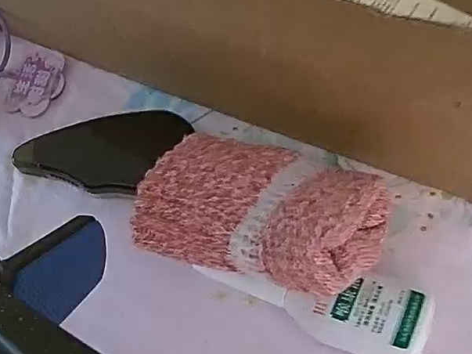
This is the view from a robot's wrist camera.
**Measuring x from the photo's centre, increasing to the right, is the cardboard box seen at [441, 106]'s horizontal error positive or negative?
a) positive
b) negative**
a)

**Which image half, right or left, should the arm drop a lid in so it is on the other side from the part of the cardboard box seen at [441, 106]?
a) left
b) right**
a)

